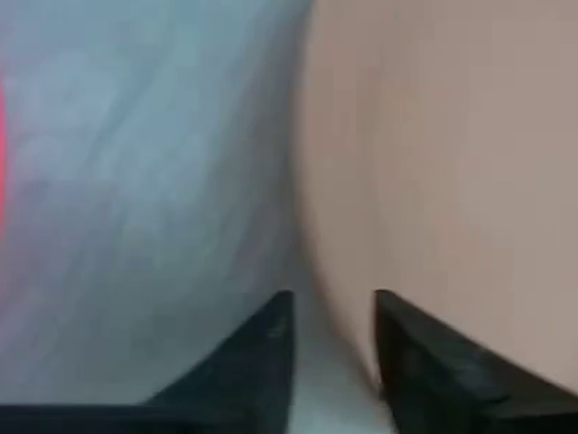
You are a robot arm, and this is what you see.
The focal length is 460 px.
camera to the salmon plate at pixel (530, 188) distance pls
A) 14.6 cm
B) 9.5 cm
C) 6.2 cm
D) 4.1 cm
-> A) 14.6 cm
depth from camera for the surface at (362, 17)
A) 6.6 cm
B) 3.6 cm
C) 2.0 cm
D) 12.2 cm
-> D) 12.2 cm
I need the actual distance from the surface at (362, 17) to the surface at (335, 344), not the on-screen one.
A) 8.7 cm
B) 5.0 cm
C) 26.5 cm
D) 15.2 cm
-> A) 8.7 cm
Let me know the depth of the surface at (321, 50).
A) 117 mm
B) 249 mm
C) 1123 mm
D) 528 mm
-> A) 117 mm
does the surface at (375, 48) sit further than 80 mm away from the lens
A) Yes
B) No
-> A) Yes
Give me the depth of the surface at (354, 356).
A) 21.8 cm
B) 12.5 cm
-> B) 12.5 cm
